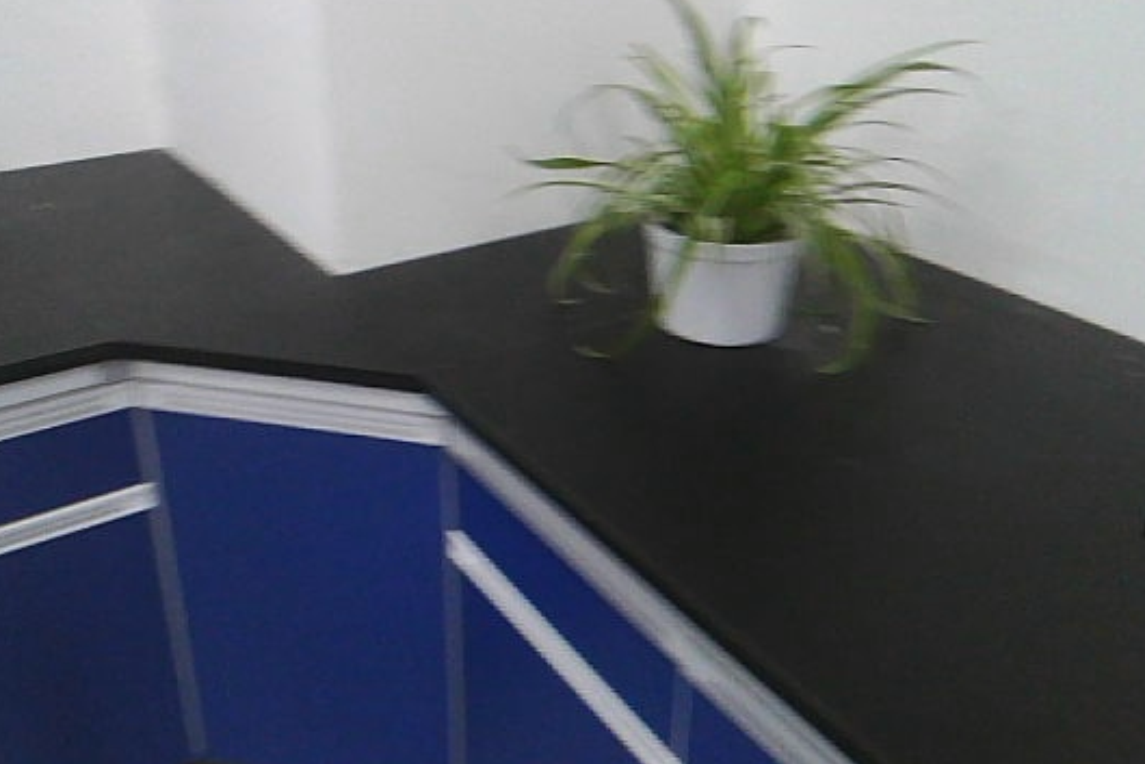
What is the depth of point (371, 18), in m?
1.267
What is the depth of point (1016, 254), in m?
1.344
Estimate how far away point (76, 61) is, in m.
1.794
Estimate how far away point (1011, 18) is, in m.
1.268
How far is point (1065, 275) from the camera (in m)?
1.286
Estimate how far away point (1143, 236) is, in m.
1.188
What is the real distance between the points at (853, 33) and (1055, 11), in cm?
30.5
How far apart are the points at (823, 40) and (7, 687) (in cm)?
139.7
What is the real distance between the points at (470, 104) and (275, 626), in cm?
72.8
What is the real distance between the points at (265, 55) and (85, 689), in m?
0.886
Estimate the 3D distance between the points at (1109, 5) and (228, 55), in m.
1.174
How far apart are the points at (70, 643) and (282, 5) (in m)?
0.866
